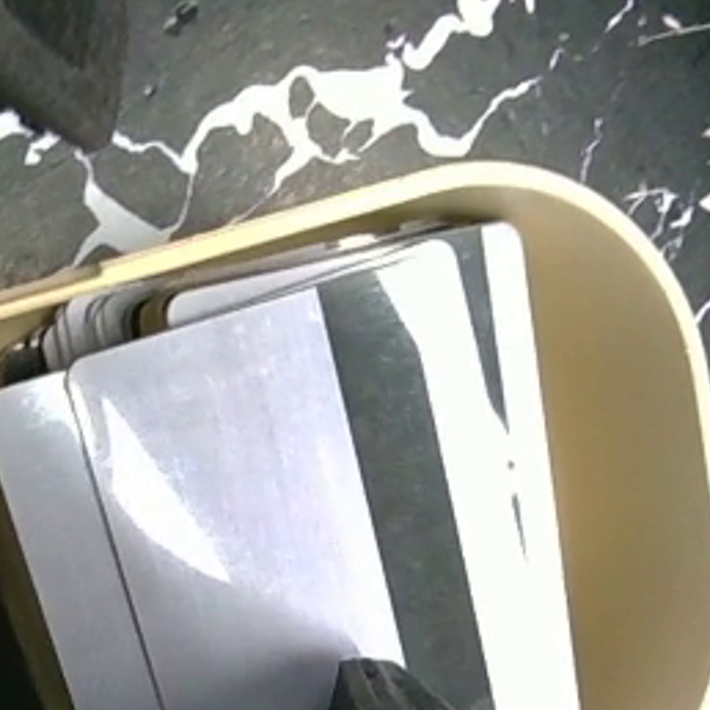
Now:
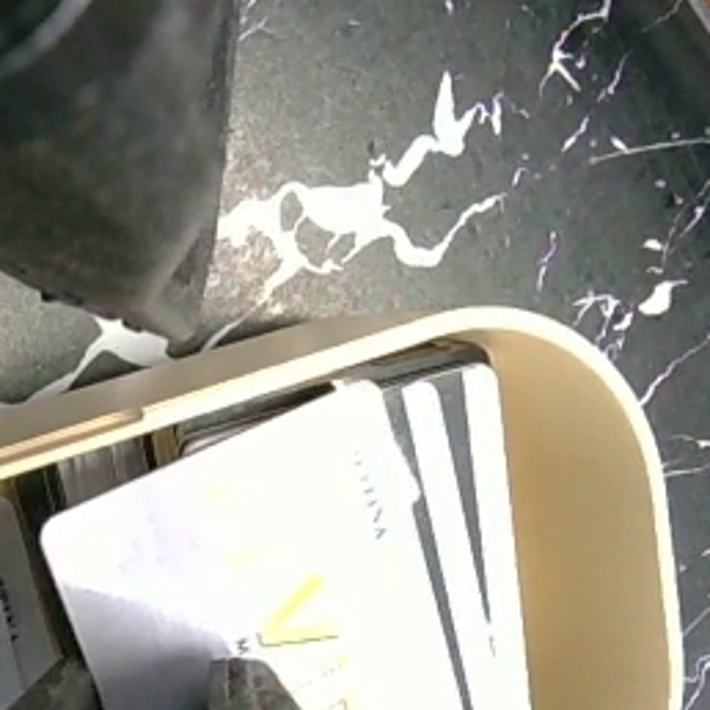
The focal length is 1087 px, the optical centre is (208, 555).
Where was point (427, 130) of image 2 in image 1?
[451, 9]
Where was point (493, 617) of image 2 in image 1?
[525, 517]
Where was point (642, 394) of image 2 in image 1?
[704, 295]
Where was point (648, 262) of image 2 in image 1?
[709, 153]
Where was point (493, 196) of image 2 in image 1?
[528, 80]
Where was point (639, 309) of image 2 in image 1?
[700, 205]
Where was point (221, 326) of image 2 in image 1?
[231, 217]
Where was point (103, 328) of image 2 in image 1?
[97, 217]
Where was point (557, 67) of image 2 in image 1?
out of view
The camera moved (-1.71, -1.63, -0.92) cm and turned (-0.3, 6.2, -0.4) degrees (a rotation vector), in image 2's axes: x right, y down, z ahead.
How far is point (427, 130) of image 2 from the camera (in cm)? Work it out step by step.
Match in image 1: (451, 9)
Lens distortion: small
With the camera's turn undone = (451, 9) rotated by (0.3, -6.2, 0.4) degrees = (334, 13)
Disparity in y = 13 - 130 = -117 px
Pixels from centre = 13 - 555 = -542 px
Depth = (focal length * move down - pixels from centre * move ahead) / disparity = (1087 * (-1.63) - (-542) * (-0.92)) / (-117) = (-1771.81 - 498.64) / (-117) = -2270.45 / (-117) = 19.4 cm
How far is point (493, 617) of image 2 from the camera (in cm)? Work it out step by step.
Match in image 1: (525, 517)
Lens distortion: small
With the camera's turn undone = (525, 517) rotated by (0.3, -6.2, 0.4) degrees = (401, 514)
Disparity in y = 514 - 617 = -103 px
Pixels from centre = 514 - 555 = -41 px
Depth = (focal length * move down - pixels from centre * move ahead) / disparity = (1087 * (-1.63) - (-41) * (-0.92)) / (-103) = (-1771.81 - 37.72) / (-103) = -1809.53 / (-103) = 17.6 cm
